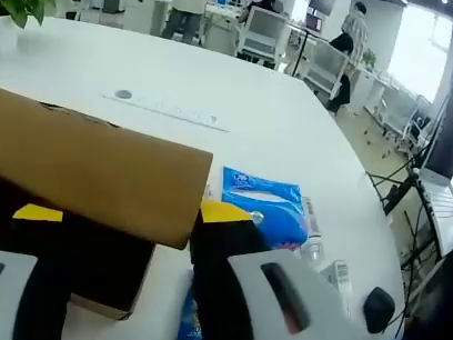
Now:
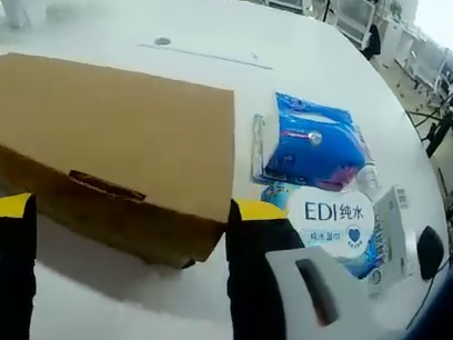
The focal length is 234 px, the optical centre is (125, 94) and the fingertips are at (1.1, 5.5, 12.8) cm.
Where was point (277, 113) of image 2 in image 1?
[220, 191]
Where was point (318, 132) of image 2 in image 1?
[259, 212]
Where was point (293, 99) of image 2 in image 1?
[241, 175]
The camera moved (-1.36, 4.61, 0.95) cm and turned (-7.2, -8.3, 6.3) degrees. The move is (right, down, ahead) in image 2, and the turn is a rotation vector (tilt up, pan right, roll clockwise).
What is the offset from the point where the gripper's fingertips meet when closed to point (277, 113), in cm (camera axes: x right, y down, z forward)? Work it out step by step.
Match in image 1: (220, 191)
Lens distortion: too large to triangulate
Depth by eye ≈ 23.1 cm
Right of the camera ≈ 17.7 cm
Down from the camera ≈ 2.2 cm
From the fingertips = (right, down, depth) - fingertips = (17.7, 2.2, 23.1) - (1.1, 5.5, 12.8) = (16.6, -3.3, 10.3) cm
Is that point where the fingertips would close? no
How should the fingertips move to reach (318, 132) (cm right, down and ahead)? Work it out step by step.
Match in image 1: (259, 212)
Lens distortion: too large to triangulate
Depth by eye ≈ 19.1 cm
Right of the camera ≈ 21.3 cm
Down from the camera ≈ 4.2 cm
From the fingertips = (right, down, depth) - fingertips = (21.3, 4.2, 19.1) - (1.1, 5.5, 12.8) = (20.2, -1.3, 6.3) cm
Is that point where the fingertips would close? no
